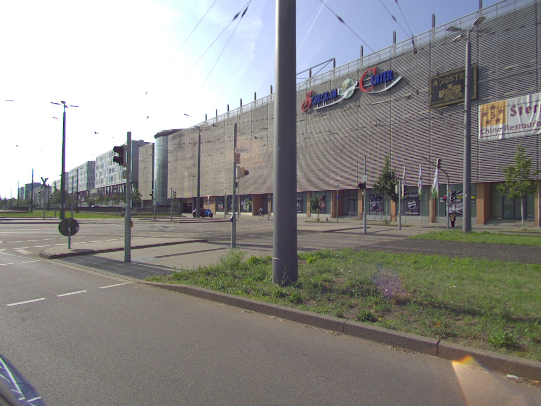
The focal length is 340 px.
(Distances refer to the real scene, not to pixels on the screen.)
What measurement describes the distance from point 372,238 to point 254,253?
9.67 m

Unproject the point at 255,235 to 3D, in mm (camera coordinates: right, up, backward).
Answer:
(-864, -1897, -20084)

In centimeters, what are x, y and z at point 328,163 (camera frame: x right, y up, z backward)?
(936, 620, -5451)

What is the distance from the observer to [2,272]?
8.21m

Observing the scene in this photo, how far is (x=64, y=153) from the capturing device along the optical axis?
3722 cm

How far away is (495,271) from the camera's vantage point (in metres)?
8.15

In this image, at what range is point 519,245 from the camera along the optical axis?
1449 centimetres

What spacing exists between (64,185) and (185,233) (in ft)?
78.1

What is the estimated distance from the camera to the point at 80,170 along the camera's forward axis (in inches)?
1511

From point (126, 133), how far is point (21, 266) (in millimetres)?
4339

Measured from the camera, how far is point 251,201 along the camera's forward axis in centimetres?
7068

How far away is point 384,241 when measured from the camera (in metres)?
17.3

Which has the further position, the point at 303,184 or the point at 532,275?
the point at 303,184

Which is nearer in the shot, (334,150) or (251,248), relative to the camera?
(251,248)

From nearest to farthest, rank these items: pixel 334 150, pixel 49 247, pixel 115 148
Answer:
1. pixel 115 148
2. pixel 49 247
3. pixel 334 150

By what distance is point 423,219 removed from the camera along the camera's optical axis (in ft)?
139

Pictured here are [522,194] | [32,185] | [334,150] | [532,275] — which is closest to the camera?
[532,275]

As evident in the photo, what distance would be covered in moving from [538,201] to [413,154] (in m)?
14.1

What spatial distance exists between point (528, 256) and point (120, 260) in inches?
511

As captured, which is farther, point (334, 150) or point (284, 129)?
point (334, 150)

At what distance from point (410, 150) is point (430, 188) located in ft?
17.7

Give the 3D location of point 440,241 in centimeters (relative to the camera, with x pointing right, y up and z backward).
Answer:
(840, -183, -1654)

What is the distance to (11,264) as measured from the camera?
9.14 meters
